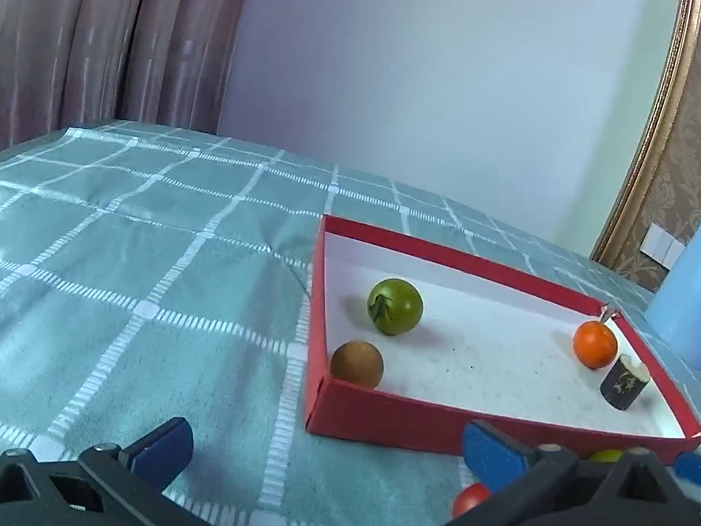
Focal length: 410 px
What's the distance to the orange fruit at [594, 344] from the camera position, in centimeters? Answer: Somewhere near 30 centimeters.
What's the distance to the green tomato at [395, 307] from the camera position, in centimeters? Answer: Somewhere near 25 centimeters.
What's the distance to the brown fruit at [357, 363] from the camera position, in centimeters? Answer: Somewhere near 19 centimeters.
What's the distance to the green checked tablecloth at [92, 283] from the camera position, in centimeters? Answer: Somewhere near 22 centimeters.
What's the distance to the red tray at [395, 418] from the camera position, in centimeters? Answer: Somewhere near 17 centimeters.
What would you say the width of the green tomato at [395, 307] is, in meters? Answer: I'd say 0.04 meters.
